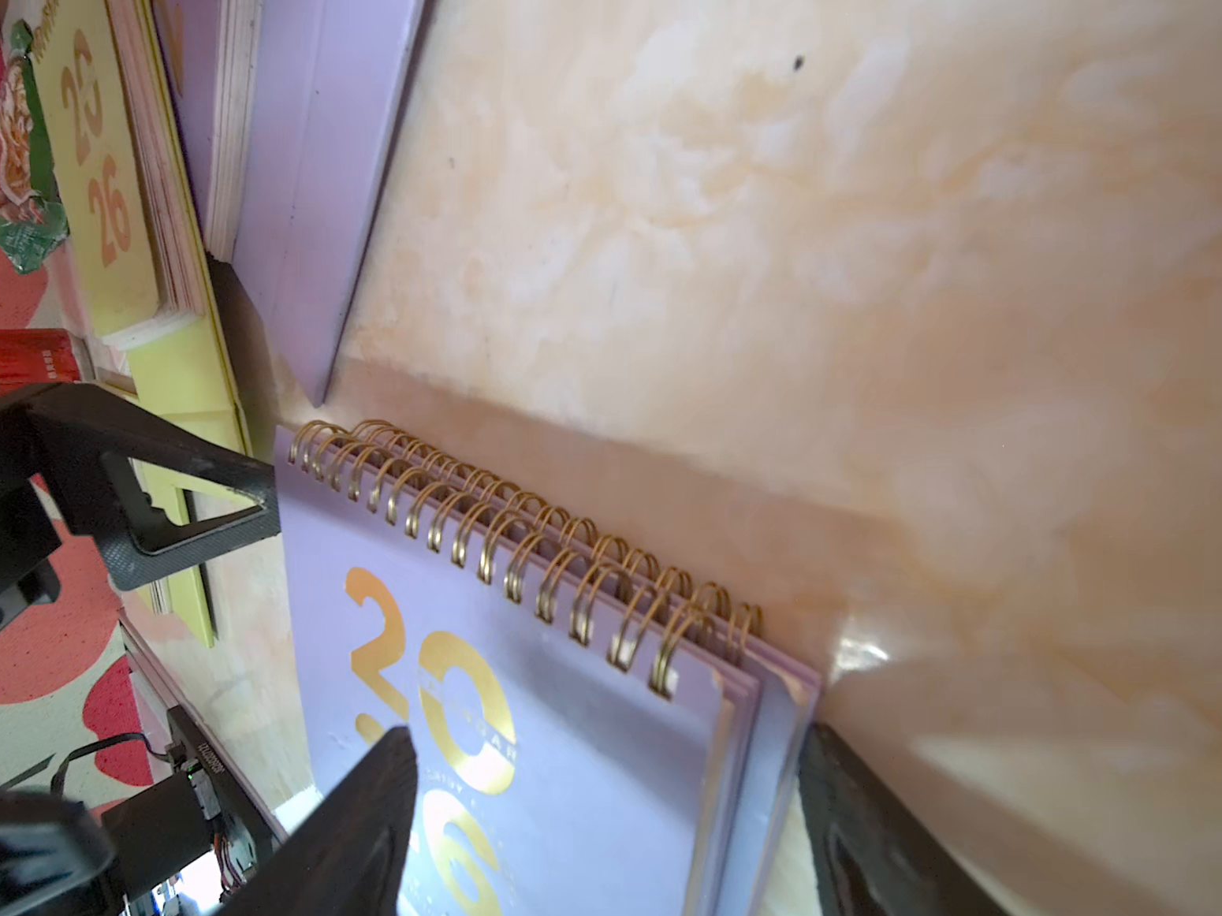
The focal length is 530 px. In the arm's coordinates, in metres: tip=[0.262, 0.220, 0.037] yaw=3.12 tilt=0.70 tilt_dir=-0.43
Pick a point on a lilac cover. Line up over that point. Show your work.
Lilac cover: pixel (595, 822)
Going straight down, the gripper lands at: (605, 759)
Gap right in the picture ~ -0.003 m
Gap up in the picture ~ -0.014 m
Picture right, in the arm's axes = (cos(yaw), sin(yaw)) = (cos(3.12), sin(3.12)) = (-1.000, 0.022)
Picture up, in the arm's axes = (-sin(yaw), cos(yaw)) = (-0.022, -1.000)
Move = gap right * picture right + gap up * picture up = -0.003 * (-1.000, 0.022) + (-0.014) * (-0.022, -1.000) = (0.003, 0.014) m
New position = tip + move = (0.262, 0.220) + (0.003, 0.014) = (0.265, 0.234) m
Distance to move = sqrt(0.003**2 + 0.014**2) = 0.014 m
Lined up to begin with (within 0.02 m)? 0.014 < 0.02, so yes
